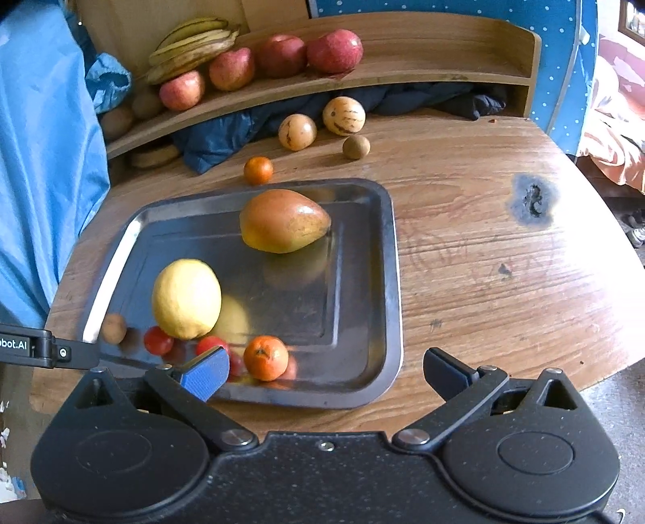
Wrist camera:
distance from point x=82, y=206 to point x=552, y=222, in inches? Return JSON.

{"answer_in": 23.1}

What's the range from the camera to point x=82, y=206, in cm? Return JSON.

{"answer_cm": 32.5}

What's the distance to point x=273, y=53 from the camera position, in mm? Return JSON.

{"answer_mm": 295}

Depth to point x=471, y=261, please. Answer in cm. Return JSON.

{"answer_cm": 21.9}

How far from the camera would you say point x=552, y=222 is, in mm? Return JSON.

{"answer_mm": 224}

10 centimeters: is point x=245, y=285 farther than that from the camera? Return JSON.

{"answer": true}

